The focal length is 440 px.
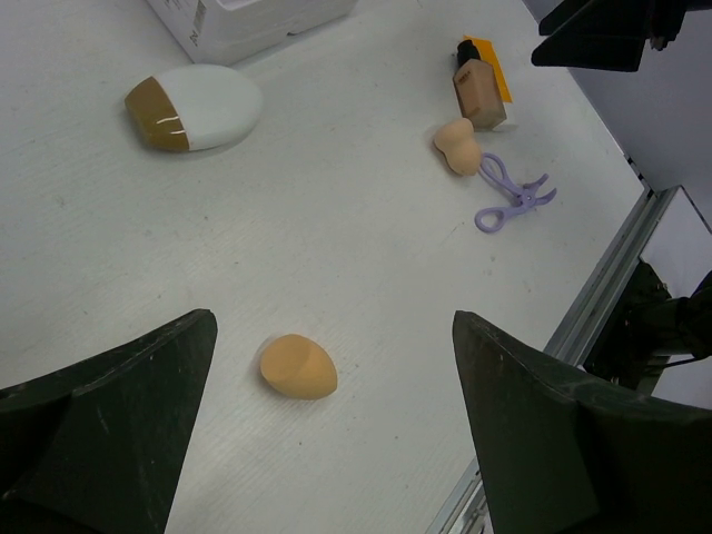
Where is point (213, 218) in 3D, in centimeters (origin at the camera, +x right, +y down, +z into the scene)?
(-9.8, -3.8, 31.6)

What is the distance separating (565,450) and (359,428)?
0.276 meters

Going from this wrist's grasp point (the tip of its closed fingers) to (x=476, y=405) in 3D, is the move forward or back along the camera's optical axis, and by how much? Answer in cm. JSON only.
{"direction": "back", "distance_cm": 2.7}

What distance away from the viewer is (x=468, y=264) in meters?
0.423

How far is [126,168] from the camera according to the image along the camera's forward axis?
0.969ft

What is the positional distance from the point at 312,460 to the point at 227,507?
63 millimetres

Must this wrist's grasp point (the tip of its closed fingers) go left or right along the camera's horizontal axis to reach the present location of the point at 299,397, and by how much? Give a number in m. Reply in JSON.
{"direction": "left", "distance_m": 0.027}

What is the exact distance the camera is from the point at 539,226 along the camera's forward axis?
48.7cm

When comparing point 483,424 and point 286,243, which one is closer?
point 483,424

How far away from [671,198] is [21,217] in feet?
2.561

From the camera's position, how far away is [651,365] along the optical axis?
1.669ft

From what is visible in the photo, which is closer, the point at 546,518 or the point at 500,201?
the point at 546,518

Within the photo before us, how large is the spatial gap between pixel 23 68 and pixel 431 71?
359 millimetres

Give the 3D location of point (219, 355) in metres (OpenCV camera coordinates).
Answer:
(-0.087, 0.057, 0.296)

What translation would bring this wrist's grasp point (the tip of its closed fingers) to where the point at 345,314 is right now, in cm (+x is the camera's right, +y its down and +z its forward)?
(0.3, 1.7, 19.9)

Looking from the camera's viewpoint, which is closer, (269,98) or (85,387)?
(85,387)

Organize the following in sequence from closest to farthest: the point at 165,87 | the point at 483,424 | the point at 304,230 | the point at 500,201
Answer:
the point at 483,424 → the point at 165,87 → the point at 304,230 → the point at 500,201

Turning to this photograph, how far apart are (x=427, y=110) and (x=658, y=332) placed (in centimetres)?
34.7

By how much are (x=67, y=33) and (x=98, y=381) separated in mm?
317

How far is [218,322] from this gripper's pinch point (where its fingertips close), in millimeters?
174

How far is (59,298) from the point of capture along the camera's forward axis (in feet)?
0.853

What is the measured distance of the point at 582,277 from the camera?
0.503 m

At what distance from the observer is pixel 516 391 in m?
0.093

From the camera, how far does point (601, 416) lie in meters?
0.062

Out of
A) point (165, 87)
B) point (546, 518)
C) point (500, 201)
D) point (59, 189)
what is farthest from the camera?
point (500, 201)

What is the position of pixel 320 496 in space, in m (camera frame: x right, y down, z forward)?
(-0.019, 0.159, 0.306)

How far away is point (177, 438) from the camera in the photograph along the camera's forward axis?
0.390ft
